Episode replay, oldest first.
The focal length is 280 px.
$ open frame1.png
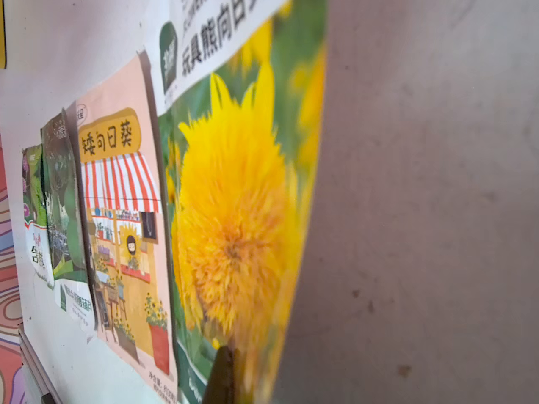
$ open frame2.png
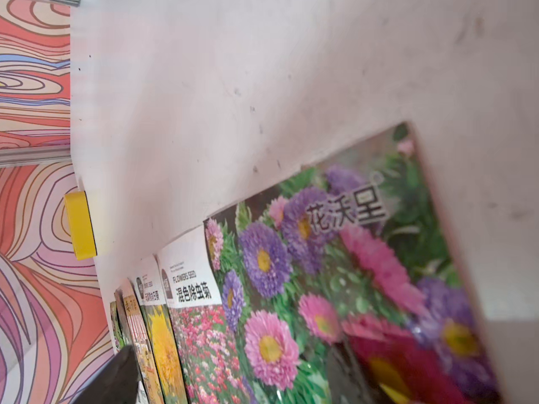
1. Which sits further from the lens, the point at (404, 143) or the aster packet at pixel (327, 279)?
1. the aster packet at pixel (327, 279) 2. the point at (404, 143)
1. the aster packet at pixel (327, 279)
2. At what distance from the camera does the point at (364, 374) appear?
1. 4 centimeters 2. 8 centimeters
2. 8 centimeters
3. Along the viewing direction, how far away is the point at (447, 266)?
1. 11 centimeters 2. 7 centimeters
2. 7 centimeters
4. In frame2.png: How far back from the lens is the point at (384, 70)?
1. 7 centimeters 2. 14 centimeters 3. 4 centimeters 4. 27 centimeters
1. 7 centimeters
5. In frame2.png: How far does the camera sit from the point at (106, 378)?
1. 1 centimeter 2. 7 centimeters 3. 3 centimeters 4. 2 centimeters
2. 7 centimeters
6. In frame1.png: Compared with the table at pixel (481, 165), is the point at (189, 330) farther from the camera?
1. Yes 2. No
1. Yes
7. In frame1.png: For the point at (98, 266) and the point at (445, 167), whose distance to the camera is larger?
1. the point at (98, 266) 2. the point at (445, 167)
1. the point at (98, 266)
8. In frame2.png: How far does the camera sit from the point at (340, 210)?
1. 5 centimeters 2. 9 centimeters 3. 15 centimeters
2. 9 centimeters
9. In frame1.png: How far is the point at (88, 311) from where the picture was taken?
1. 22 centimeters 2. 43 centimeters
1. 22 centimeters
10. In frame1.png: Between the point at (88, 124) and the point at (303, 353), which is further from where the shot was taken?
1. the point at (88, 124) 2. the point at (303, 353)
1. the point at (88, 124)
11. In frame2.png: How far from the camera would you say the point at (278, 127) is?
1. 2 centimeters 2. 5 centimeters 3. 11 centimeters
3. 11 centimeters
